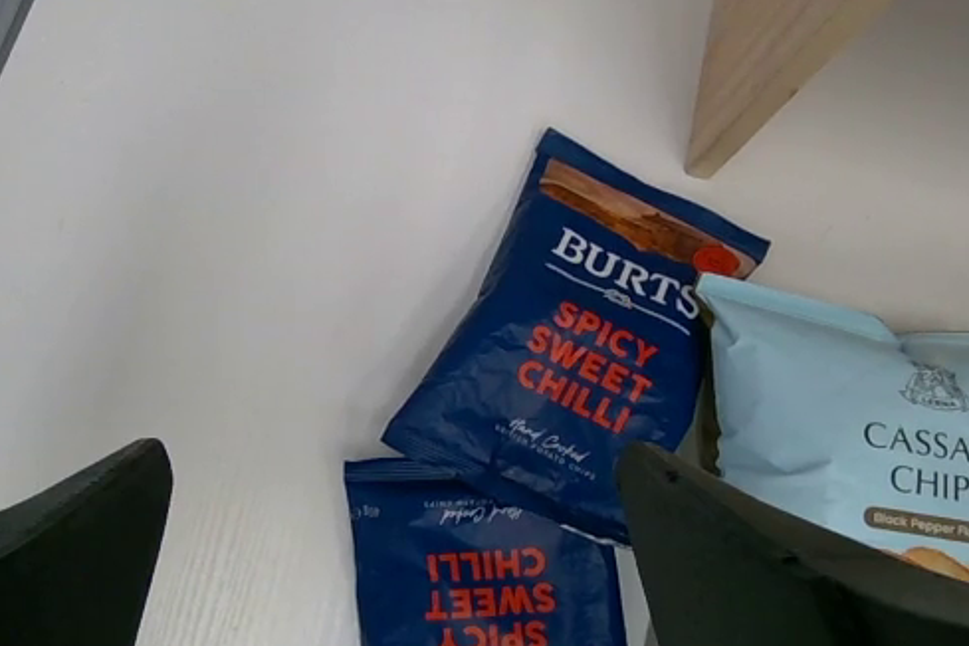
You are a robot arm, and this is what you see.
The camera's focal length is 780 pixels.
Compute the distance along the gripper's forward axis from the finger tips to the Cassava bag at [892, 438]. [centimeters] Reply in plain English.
The remaining forward travel before the fingers are even with the Cassava bag at [892, 438] is 10.9 centimeters.
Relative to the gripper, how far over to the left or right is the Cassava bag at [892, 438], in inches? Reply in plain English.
The sideways correction needed to align the end effector with the Cassava bag at [892, 438] is 8.2 inches to the right.
